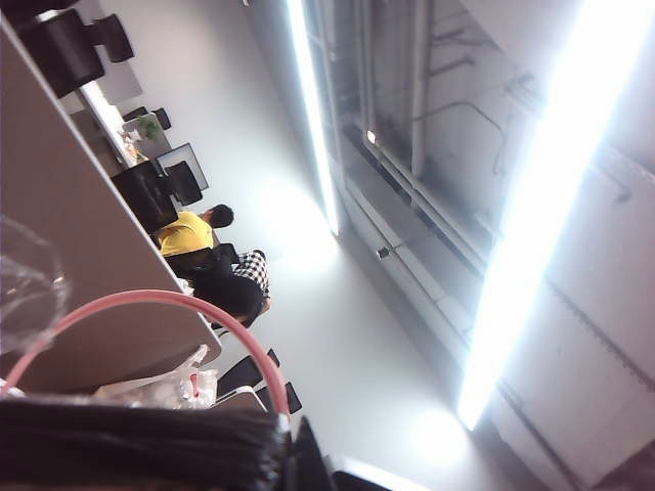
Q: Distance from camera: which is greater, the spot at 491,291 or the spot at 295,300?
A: The spot at 295,300.
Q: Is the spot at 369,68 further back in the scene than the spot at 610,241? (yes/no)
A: Yes.
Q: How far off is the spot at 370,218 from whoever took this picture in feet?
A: Approx. 19.3 ft.
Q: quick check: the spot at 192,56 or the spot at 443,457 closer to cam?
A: The spot at 443,457.
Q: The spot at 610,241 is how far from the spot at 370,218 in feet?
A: Approx. 12.4 ft.
